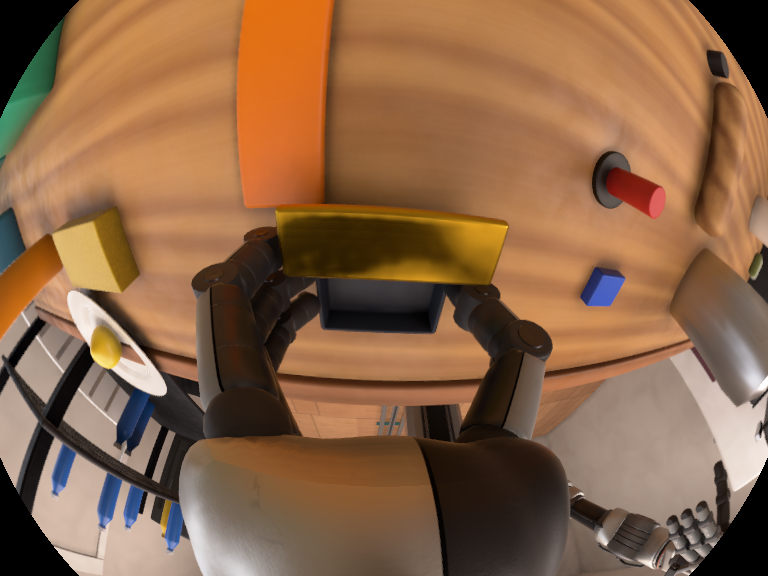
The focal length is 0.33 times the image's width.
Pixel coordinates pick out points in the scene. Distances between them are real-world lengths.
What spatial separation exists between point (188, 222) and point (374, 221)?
0.148 meters

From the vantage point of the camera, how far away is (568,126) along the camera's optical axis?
0.103 metres

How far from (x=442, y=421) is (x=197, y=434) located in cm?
120.9

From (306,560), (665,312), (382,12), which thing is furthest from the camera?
(665,312)

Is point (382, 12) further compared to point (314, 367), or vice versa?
point (314, 367)

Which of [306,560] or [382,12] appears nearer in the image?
[306,560]

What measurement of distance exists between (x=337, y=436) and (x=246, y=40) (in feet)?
10.057

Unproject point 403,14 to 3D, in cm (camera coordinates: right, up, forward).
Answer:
(1.0, 13.7, 7.3)

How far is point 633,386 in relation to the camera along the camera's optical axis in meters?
1.730

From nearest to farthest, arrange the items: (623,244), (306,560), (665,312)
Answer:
1. (306,560)
2. (623,244)
3. (665,312)

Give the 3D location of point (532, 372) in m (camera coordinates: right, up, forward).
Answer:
(0.050, -0.029, 0.072)

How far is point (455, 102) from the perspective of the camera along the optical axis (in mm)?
103

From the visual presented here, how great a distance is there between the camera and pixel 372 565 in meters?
0.015

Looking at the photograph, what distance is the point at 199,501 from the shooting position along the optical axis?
0.065 ft

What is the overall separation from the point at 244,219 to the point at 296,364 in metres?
0.144

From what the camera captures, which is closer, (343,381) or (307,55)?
(307,55)

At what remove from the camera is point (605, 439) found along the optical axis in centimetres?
191.4

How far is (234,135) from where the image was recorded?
0.353ft

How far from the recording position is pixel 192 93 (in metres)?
0.086

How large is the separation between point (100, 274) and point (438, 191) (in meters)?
0.285

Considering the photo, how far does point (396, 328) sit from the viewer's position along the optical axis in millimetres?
168

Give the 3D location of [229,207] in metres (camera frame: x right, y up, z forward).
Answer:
(-0.097, 0.051, 0.133)

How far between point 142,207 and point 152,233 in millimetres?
23
